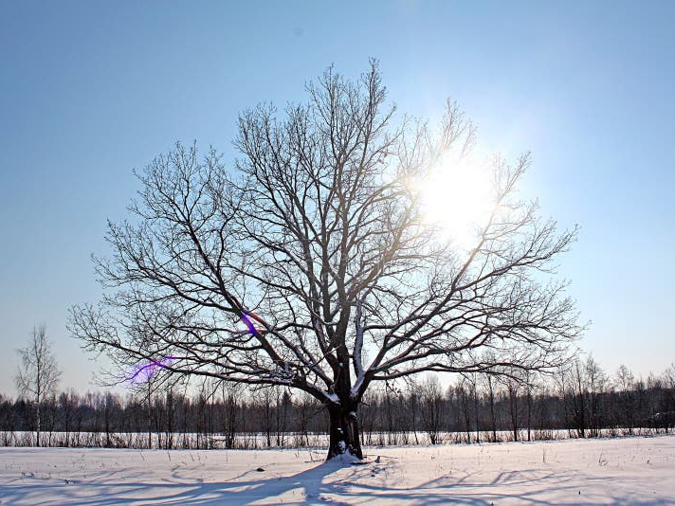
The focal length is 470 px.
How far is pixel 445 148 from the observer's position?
53.7 feet

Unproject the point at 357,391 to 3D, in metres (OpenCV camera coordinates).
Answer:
(0.68, 4.69, 15.83)

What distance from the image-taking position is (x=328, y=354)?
1597 centimetres

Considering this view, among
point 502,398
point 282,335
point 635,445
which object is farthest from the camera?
point 502,398

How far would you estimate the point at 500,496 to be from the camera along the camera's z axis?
9234 mm

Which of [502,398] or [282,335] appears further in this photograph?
[502,398]

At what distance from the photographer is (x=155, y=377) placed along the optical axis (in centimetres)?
1435

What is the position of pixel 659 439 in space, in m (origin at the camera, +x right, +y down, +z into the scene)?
(19.56, 11.34, 29.13)

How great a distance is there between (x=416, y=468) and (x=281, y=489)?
5.39 metres

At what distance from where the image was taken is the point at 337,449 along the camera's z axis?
15515mm

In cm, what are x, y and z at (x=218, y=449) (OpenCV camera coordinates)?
(-708, 1169, 2758)

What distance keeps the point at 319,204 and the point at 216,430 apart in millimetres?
51300

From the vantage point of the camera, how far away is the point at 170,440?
3395cm

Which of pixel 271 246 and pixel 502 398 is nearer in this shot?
pixel 271 246

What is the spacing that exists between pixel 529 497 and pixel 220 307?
33.0 ft

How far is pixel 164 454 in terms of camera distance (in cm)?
2094

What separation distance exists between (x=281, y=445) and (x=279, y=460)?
16.8 meters

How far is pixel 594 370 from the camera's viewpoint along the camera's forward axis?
47019mm

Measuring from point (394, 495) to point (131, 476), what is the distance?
7.62 metres

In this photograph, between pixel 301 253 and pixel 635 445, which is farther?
pixel 635 445

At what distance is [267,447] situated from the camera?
104 feet

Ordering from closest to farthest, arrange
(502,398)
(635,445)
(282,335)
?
1. (282,335)
2. (635,445)
3. (502,398)

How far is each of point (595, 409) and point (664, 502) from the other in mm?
44058
